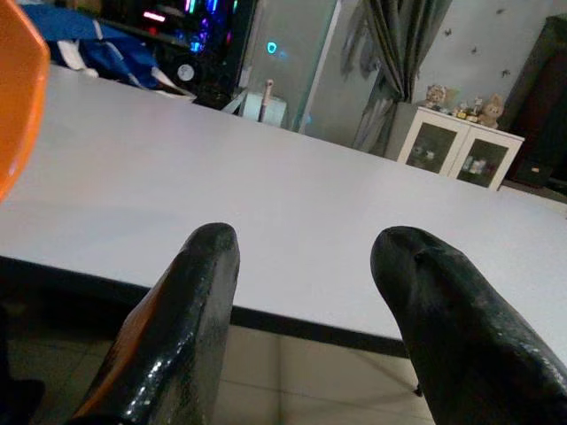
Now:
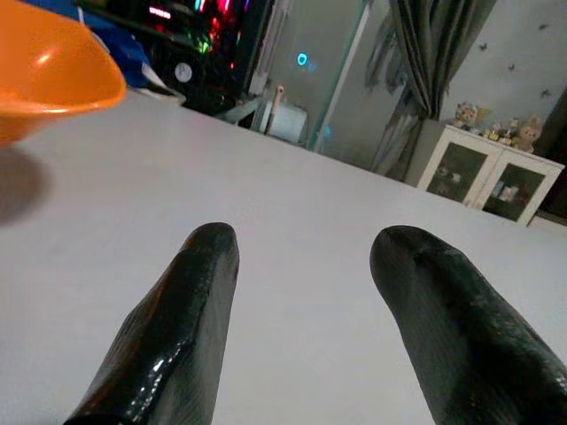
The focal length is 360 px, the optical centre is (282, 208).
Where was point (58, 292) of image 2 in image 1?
[217, 215]
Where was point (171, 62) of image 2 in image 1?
[174, 64]
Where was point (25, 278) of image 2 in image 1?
[197, 209]
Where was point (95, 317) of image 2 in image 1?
[242, 225]
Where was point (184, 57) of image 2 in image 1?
[185, 58]
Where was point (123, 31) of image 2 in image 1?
[133, 39]
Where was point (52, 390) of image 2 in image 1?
[246, 249]
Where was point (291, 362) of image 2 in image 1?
[347, 246]
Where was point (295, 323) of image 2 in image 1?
[342, 231]
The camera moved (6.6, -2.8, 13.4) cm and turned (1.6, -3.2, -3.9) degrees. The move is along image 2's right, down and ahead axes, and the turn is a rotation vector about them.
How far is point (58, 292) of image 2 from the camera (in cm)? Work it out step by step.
Same point in image 1: (217, 215)
Lens distortion: small
Corrected for the turn = (217, 215) rotated by (-1.6, 3.2, 3.9) degrees = (237, 221)
Shift in x = 237 - 58 = 179 px
Pixels from centre = 237 - 282 = -45 px
Depth = (focal length * move right - pixels from centre * move ahead) / shift = (360 * 6.6 - (-45) * 13.4) / 179 = (2376 - (-603)) / 179 = 2979 / 179 = 16.6 cm
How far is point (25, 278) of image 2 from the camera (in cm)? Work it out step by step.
Same point in image 1: (197, 209)
Lens distortion: small
Corrected for the turn = (197, 209) rotated by (-1.6, 3.2, 3.9) degrees = (218, 214)
Shift in x = 218 - 25 = 193 px
Pixels from centre = 218 - 282 = -64 px
Depth = (focal length * move right - pixels from centre * move ahead) / shift = (360 * 6.6 - (-64) * 13.4) / 193 = (2376 - (-857.6)) / 193 = 3233.6 / 193 = 16.8 cm
